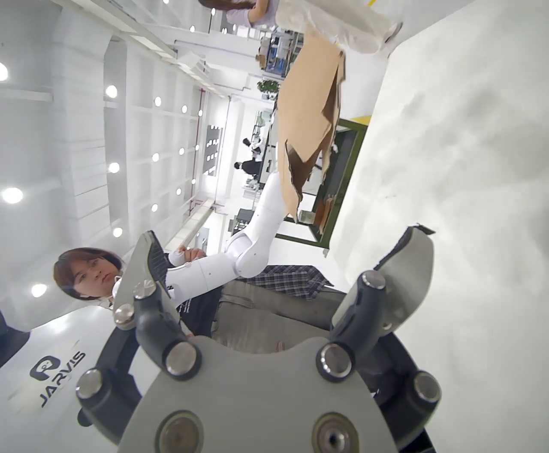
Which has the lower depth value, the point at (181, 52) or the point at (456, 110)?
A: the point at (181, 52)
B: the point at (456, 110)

B: the point at (456, 110)

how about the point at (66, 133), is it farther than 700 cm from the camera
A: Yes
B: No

B: No

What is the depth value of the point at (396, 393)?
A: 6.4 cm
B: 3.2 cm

A: 6.4 cm

